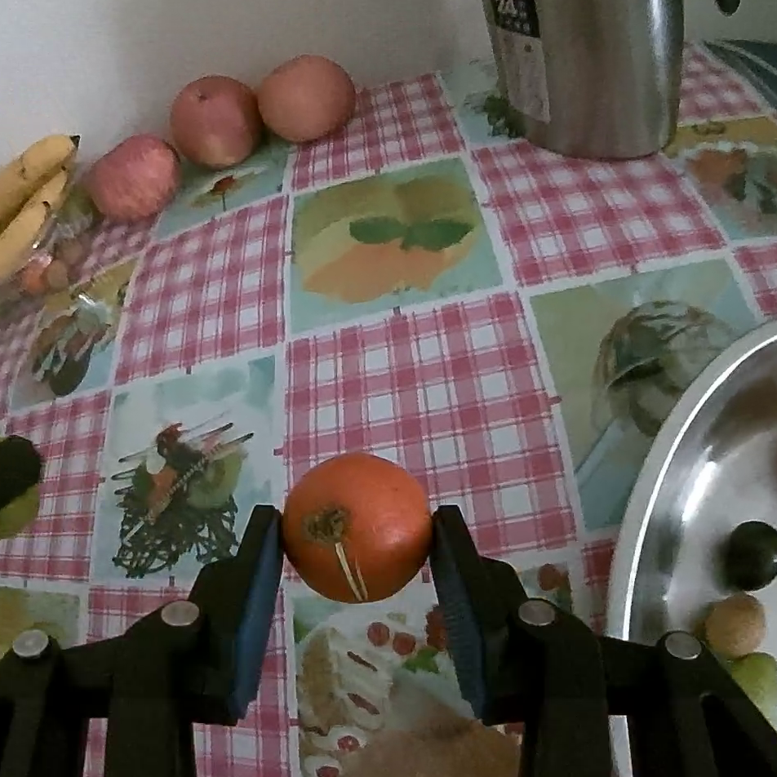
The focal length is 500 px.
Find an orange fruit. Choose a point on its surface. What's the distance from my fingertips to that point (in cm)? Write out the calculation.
Where the fingertips would meet: at (355, 529), depth ~ 12.9 cm
Orange fruit: at (358, 539), depth ~ 10.2 cm
Ahead = object depth - fingertip depth = 10.2 - 12.9 = -2.7 cm
Right of the fingertips ~ 0.0 cm
Down from the fingertips ~ -0.6 cm
Straight-line distance = sqrt(ahead**2 + right**2 + down**2) = sqrt((-2.7)**2 + 0.0**2 + (-0.6)**2) = 2.8 cm
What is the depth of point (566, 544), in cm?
17.5
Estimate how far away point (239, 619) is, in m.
0.076
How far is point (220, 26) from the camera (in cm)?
31.7
